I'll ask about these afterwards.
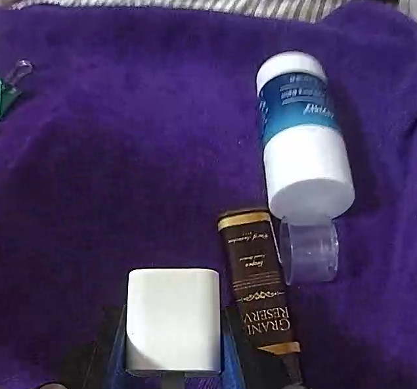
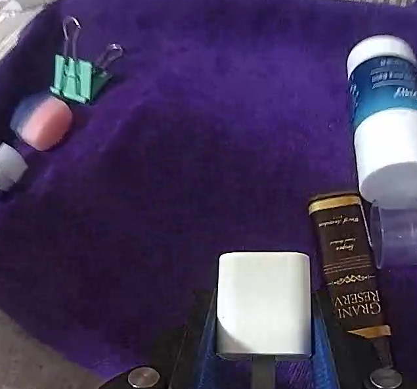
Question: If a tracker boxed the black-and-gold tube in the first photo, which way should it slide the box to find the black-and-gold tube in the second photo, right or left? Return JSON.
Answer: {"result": "right"}

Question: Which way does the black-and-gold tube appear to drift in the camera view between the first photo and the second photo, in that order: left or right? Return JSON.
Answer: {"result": "right"}

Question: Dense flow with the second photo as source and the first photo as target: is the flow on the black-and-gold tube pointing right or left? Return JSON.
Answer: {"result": "left"}

